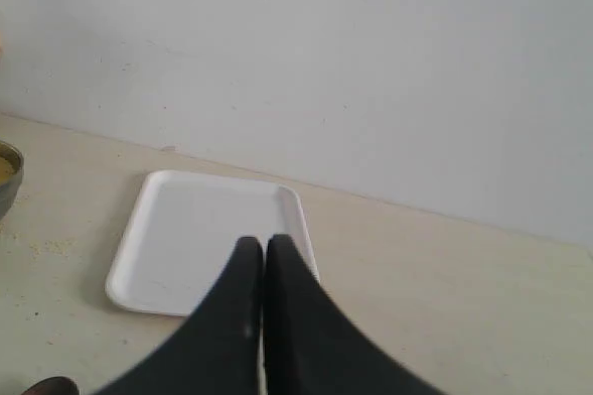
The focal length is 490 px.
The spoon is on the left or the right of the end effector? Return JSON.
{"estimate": "left"}
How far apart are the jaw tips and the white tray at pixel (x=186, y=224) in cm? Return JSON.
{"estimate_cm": 44.6}
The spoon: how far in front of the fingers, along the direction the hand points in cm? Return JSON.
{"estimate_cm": 14.3}
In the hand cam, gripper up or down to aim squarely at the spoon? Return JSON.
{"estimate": "down"}
